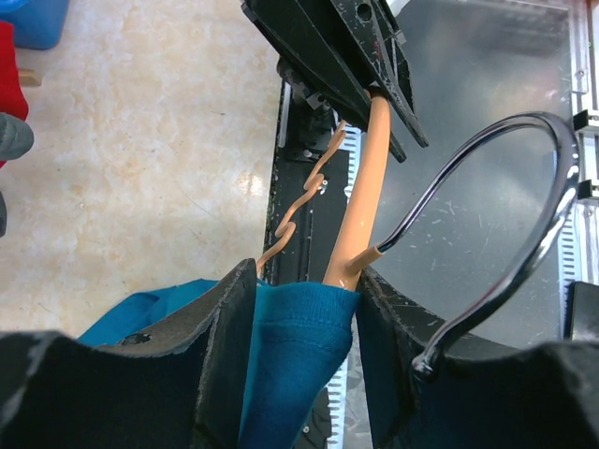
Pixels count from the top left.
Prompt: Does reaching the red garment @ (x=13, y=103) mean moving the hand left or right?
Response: left

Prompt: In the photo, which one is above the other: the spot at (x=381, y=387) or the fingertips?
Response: the fingertips

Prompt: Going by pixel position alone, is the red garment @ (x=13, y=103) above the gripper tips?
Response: yes

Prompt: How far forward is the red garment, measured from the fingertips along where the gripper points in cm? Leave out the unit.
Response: 22.1

